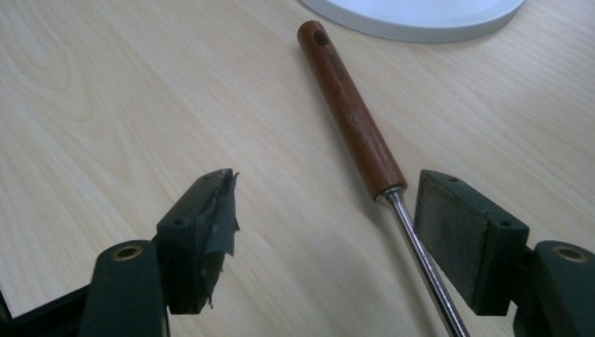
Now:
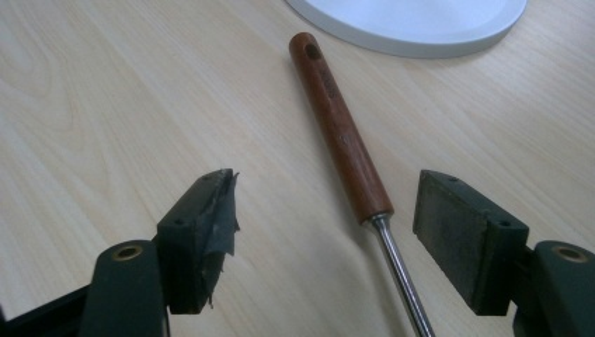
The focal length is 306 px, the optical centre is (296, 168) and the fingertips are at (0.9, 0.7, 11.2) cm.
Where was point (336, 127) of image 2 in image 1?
[347, 107]
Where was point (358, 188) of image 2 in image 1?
[370, 164]
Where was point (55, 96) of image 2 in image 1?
[75, 89]
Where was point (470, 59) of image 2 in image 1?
[477, 42]
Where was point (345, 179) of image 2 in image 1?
[358, 155]
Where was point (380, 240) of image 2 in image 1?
[395, 215]
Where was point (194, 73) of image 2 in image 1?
[206, 64]
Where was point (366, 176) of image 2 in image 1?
[378, 152]
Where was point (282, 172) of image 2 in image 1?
[296, 153]
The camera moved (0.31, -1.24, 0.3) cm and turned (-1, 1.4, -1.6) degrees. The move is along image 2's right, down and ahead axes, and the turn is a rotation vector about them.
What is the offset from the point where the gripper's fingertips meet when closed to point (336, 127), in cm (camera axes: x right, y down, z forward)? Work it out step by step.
In image 1: (347, 107)
Lens distortion: small
Without the rotation = (347, 107) rotated by (1, -1.4, 1.6) degrees = (341, 103)
Disparity in y = 103 − 127 = -24 px
Pixels from centre = 103 − 168 = -65 px
Depth = (focal length × move down − pixels from centre × move ahead) ÷ disparity = (306 × (-1.24) − (-65) × 0.3) ÷ (-24) = (-379.44 − (-19.5)) ÷ (-24) = -359.94 ÷ (-24) = 15.0 cm
Right of the camera = (x − centre x) × depth ÷ focal length = (336 − 296) × 15.0 ÷ 306 = 2.0 cm
Down from the camera = (y − centre y) × depth ÷ focal length = (127 − 168) × 15.0 ÷ 306 = -2.0 cm
Offset = (right, down, depth) − fingertips = (2.0, -2.0, 15.0) − (0.9, 0.7, 11.2) = (1.1, -2.7, 3.8) cm
Would the fingertips close on that exact spot? no
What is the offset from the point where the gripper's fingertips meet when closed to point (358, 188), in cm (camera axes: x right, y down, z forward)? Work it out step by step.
In image 1: (370, 164)
Lens distortion: small
Without the rotation = (370, 164) rotated by (1, -1.4, 1.6) degrees = (362, 161)
Disparity in y = 161 − 188 = -27 px
Pixels from centre = 161 − 168 = -7 px
Depth = (focal length × move down − pixels from centre × move ahead) ÷ disparity = (306 × (-1.24) − (-7) × 0.3) ÷ (-27) = (-379.44 − (-2.1)) ÷ (-27) = -377.34 ÷ (-27) = 14.0 cm
Right of the camera = (x − centre x) × depth ÷ focal length = (358 − 296) × 14.0 ÷ 306 = 2.8 cm
Down from the camera = (y − centre y) × depth ÷ focal length = (188 − 168) × 14.0 ÷ 306 = 0.9 cm
Offset = (right, down, depth) − fingertips = (2.8, 0.9, 14.0) − (0.9, 0.7, 11.2) = (1.9, 0.2, 2.8) cm
Would the fingertips close on that exact spot? no
